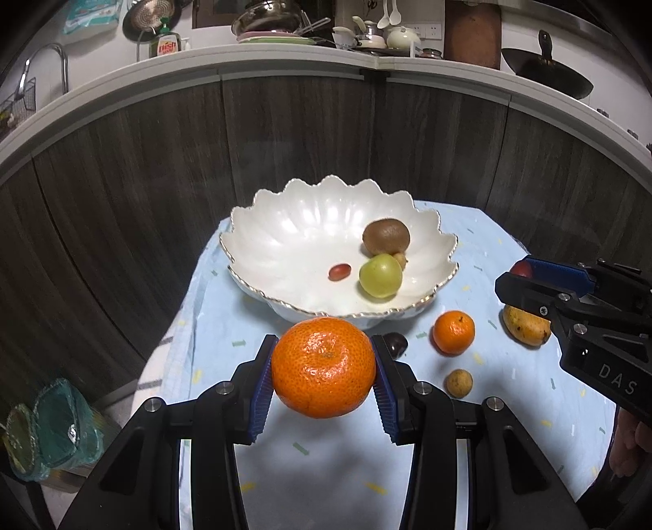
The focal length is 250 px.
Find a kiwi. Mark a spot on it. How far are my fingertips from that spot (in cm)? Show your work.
Where the fingertips would meet: at (322, 342), depth ~ 13.1 cm
Kiwi: at (383, 236), depth ~ 30.7 cm
Ahead = object depth - fingertip depth = 30.7 - 13.1 = 17.6 cm
Right of the fingertips ~ 7.6 cm
Down from the fingertips ~ -8.6 cm
Distance = sqrt(ahead**2 + right**2 + down**2) = sqrt(17.6**2 + 7.6**2 + (-8.6)**2) = 21.0 cm
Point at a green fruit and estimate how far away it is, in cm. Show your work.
Location: (381, 274)
Edge pixels: (362, 288), (400, 266)
Size in pixels = sqrt((400 - 362)**2 + (288 - 266)**2) = 44 px
Actual size ~ 4.8 cm
Depth = focal length * actual size / size in pixels = 250 * 4.8 / 44 = 27.3 cm
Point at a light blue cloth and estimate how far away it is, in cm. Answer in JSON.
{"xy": [349, 481], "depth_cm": 14.4}
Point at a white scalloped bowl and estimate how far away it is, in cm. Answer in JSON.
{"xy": [281, 244], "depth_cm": 35.2}
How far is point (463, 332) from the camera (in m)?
0.22
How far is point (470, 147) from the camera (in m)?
0.46
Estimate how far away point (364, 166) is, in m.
0.72
